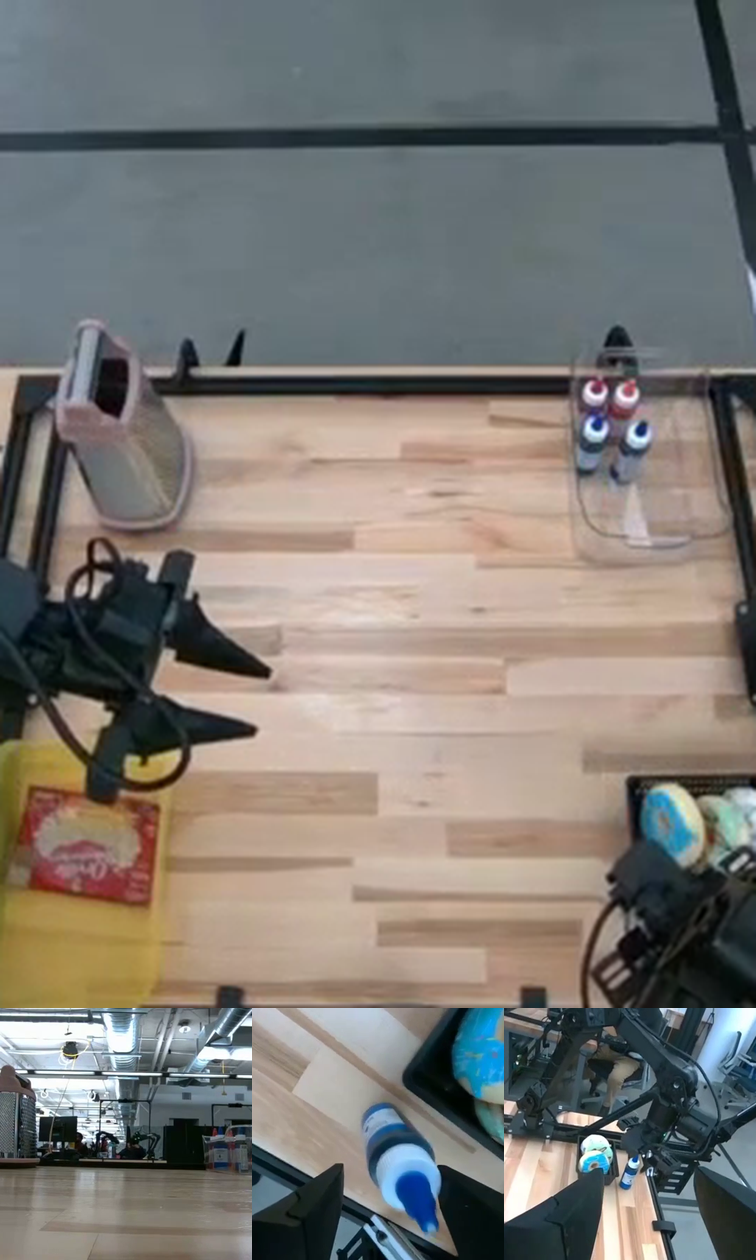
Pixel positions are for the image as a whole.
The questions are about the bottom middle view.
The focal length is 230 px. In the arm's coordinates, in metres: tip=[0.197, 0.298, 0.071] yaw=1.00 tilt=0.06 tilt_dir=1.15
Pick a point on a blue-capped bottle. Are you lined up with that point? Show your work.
Blue-capped bottle: at (398, 1165)
Where the gripper would land: (391, 1173)
Offset right in the image: about 0.001 m
Offset up in the image: about 0.010 m
Image right, in the arm's axes = (cos(yaw), sin(yaw)) = (cos(1.00), sin(1.00)) = (0.540, 0.841)
Image up, in the arm's axes = (-sin(yaw), cos(yaw)) = (-0.841, 0.540)
Move = offset right * image right + offset up * image up = 0.001 * (0.540, 0.841) + 0.010 * (-0.841, 0.540) = (-0.008, 0.006) m
Goal = tip + move = (0.197, 0.298) + (-0.008, 0.006) = (0.189, 0.304) m
Length of the move = sqrt((-0.008)^2 + 0.006^2) = 0.010 m
Lined up (within 0.02 m)? 0.010 < 0.02, so yes
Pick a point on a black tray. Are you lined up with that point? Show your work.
Black tray: at (446, 1081)
Where the gripper would land: (391, 1173)
Offset right in the image: about 0.052 m
Offset up in the image: about 0.034 m
Image right, in the arm's axes = (cos(yaw), sin(yaw)) = (cos(1.00), sin(1.00)) = (0.540, 0.841)
Image up, in the arm's axes = (-sin(yaw), cos(yaw)) = (-0.841, 0.540)
Move = offset right * image right + offset up * image up = 0.052 * (0.540, 0.841) + 0.034 * (-0.841, 0.540) = (-0.001, 0.062) m
Goal = tip + move = (0.197, 0.298) + (-0.001, 0.062) = (0.196, 0.360) m
Length of the move = sqrt((-0.001)^2 + 0.062^2) = 0.062 m
Lined up (within 0.02 m)? 0.062 >= 0.02, so no
